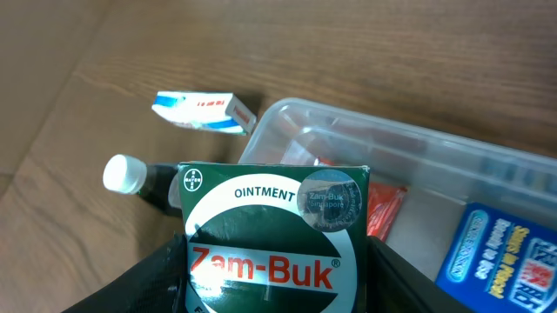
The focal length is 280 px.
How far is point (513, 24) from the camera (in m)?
0.23
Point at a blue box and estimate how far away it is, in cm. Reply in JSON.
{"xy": [498, 270], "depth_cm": 15.7}
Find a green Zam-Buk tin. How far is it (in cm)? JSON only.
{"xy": [275, 216], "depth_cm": 8.2}
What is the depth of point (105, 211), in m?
0.41
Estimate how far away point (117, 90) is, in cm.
51.3
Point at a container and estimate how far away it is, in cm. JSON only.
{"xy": [459, 170], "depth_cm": 15.4}
